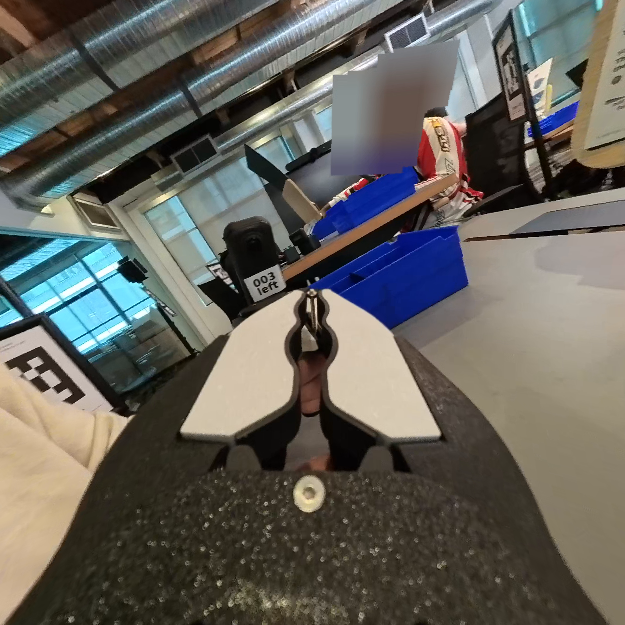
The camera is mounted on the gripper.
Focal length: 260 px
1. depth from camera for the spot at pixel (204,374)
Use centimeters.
8 centimeters.
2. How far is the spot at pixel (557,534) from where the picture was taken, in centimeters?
14 centimeters from the camera.
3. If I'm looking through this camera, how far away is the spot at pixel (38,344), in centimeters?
Roughly 61 centimeters from the viewpoint.
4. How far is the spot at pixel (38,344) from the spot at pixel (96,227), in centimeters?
Approximately 416 centimeters.
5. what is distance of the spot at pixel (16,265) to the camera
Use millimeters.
About 3462 millimeters.
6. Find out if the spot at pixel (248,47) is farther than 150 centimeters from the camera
Yes.
